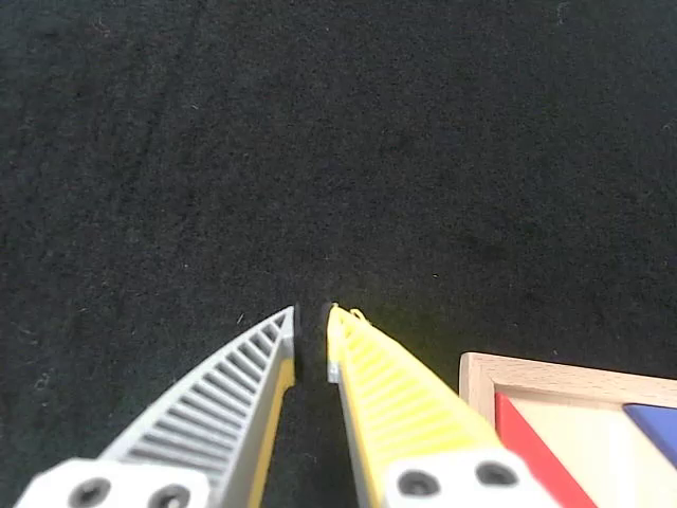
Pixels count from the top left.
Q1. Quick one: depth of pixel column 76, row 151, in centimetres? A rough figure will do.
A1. 19 centimetres

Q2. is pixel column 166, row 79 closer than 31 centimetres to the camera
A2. yep

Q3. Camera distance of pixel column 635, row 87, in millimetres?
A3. 250 millimetres

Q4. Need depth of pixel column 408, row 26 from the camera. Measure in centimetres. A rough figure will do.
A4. 25 centimetres

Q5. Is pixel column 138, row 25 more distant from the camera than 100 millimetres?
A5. yep

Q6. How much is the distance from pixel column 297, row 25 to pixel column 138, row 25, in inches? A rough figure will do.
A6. 3 inches

